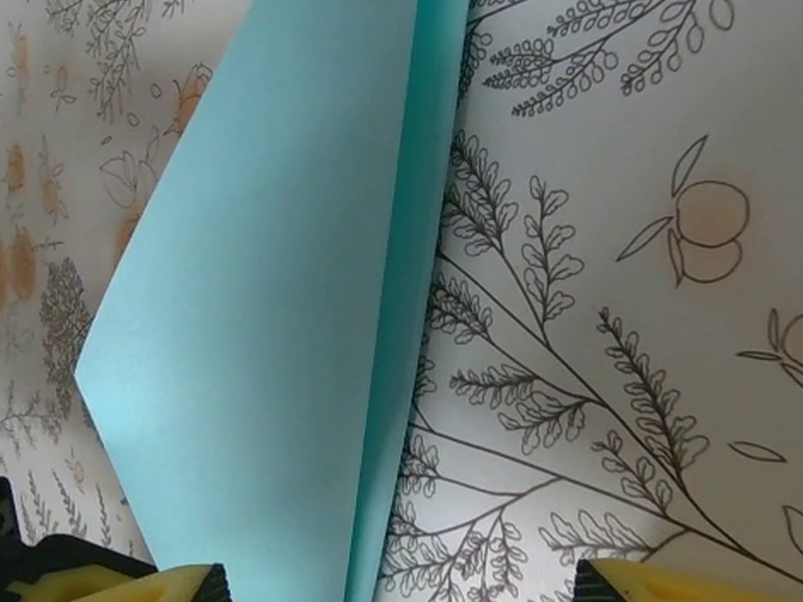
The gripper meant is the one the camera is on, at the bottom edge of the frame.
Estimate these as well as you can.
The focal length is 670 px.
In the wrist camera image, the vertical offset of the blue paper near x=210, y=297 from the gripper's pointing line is three centimetres up.
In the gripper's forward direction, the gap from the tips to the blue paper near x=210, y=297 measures four centimetres.
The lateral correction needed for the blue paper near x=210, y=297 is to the left.
